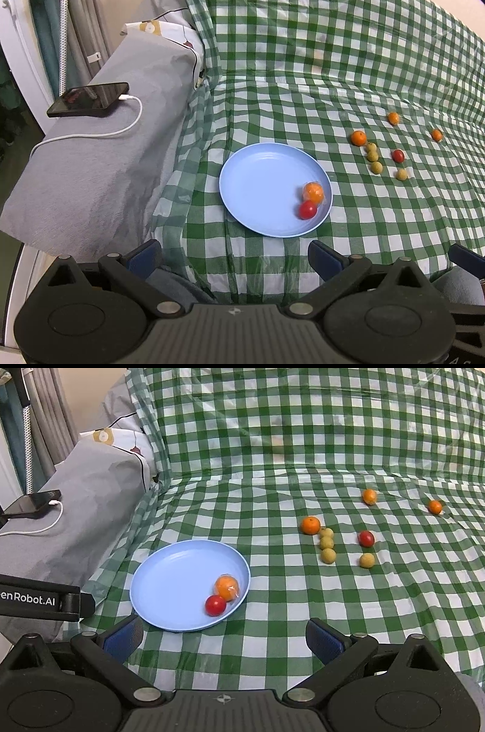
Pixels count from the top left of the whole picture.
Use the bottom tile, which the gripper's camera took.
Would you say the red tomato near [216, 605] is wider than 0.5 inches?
Yes.
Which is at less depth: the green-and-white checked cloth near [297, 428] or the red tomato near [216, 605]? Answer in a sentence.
Measured from the camera, the closer of the green-and-white checked cloth near [297, 428] and the red tomato near [216, 605] is the red tomato.
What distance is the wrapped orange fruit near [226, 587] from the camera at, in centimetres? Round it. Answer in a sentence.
The wrapped orange fruit near [226, 587] has a depth from the camera of 39 centimetres.
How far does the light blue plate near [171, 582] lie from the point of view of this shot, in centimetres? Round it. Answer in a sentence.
The light blue plate near [171, 582] is at a depth of 44 centimetres.
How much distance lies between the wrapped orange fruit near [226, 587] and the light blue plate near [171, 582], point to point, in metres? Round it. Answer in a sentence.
The distance from the wrapped orange fruit near [226, 587] to the light blue plate near [171, 582] is 0.11 metres.
